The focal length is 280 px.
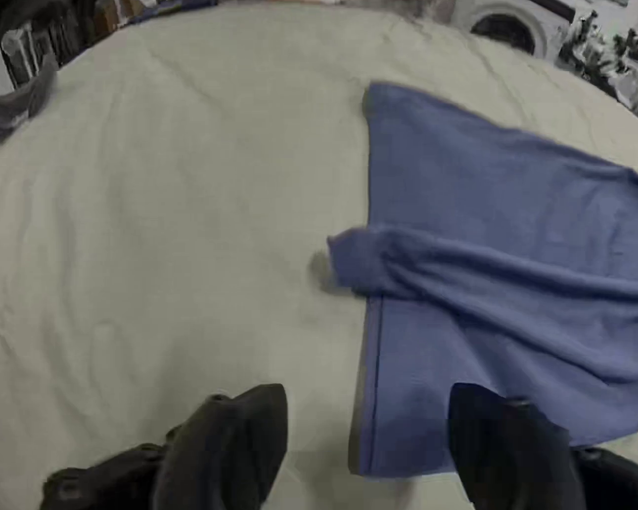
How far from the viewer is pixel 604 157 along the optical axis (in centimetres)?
25.8

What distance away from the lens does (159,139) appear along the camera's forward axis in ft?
0.694

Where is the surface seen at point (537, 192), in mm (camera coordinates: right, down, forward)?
(193, -58, 196)

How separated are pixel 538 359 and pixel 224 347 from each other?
0.586 ft

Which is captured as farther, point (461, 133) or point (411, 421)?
point (461, 133)

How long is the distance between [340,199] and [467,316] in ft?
0.353

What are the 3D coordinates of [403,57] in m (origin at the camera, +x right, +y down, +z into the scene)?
(0.112, -0.293, 0.335)

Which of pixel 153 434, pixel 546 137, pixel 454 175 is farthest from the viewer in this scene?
pixel 546 137

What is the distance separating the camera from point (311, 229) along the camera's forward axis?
169 mm

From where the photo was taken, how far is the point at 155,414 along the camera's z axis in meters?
0.112

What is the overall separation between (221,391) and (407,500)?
0.106 metres

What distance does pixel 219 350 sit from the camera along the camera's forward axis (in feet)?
0.432

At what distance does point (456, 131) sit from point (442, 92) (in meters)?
0.092

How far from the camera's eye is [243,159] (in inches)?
7.80

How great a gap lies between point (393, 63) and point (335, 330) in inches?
13.94

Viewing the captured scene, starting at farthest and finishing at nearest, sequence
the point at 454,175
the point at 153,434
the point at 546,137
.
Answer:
the point at 546,137, the point at 454,175, the point at 153,434

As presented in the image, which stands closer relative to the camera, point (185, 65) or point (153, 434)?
point (153, 434)

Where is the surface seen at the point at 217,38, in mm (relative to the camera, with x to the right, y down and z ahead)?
(-176, -343, 352)

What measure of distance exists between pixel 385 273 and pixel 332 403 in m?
0.072

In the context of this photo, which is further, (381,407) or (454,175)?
(454,175)

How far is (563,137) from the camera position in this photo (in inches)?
10.47

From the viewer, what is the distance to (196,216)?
0.171 m

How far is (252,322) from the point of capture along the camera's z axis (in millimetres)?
140
